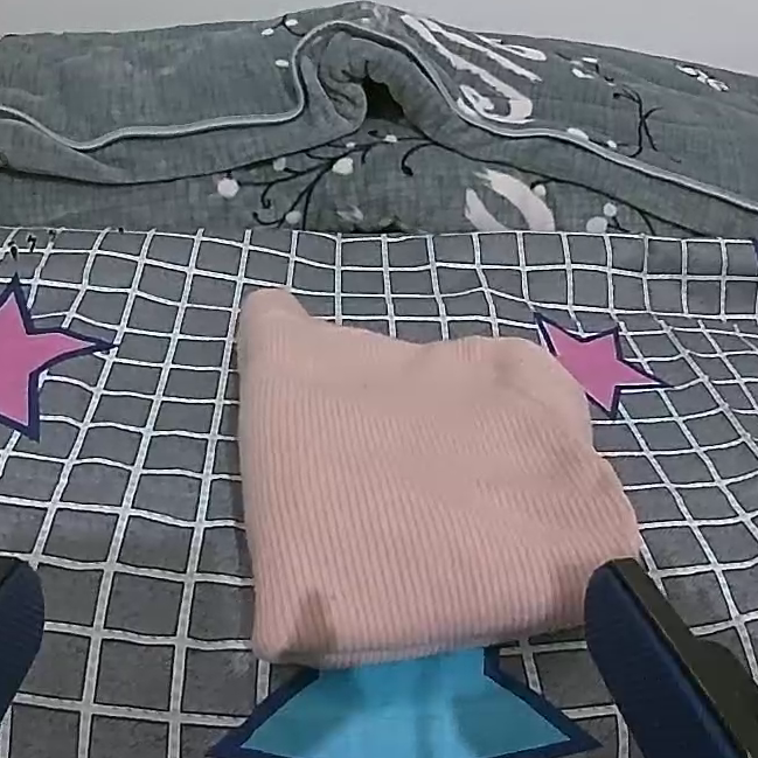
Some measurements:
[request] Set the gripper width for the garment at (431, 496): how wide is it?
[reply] 186 mm
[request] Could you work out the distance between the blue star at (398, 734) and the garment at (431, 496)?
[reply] 114 mm
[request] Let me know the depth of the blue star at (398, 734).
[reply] 297 mm
